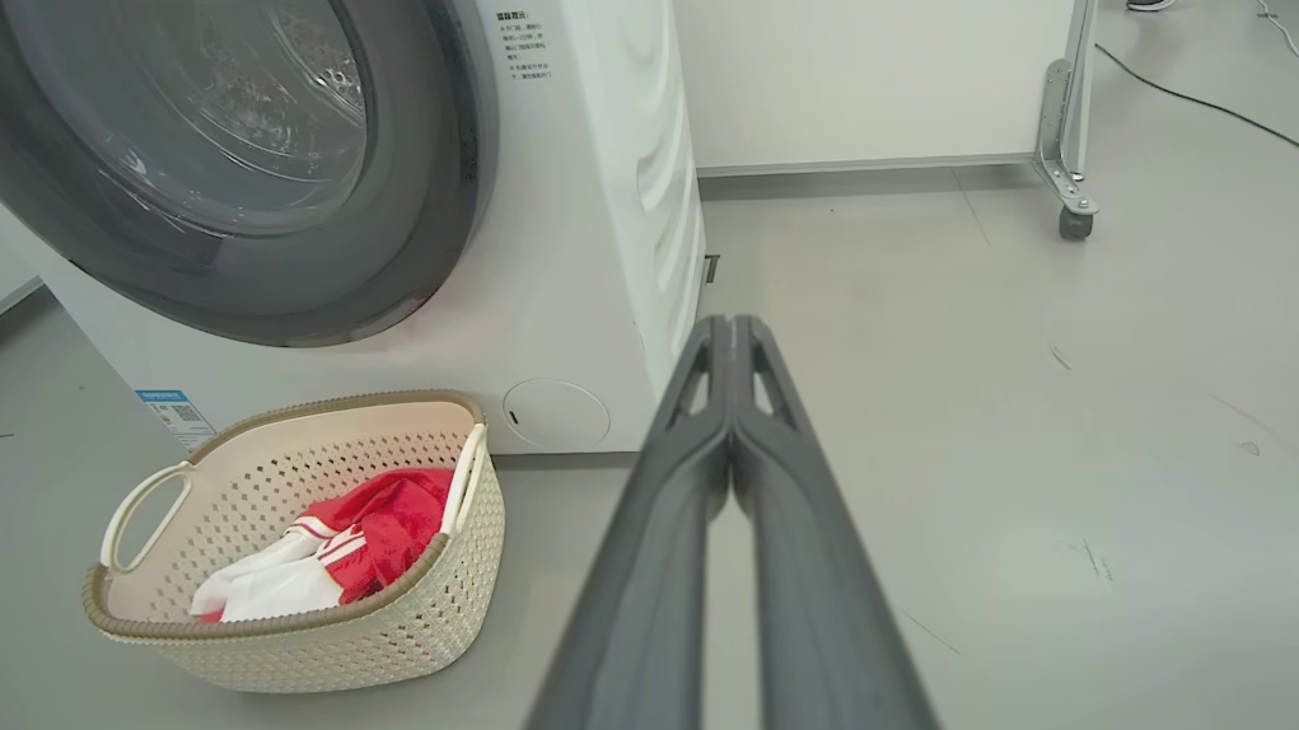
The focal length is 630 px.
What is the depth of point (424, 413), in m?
0.616
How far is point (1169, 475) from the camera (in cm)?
59.3
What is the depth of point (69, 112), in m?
0.480
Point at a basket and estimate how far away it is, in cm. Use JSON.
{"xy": [312, 640], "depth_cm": 46.1}
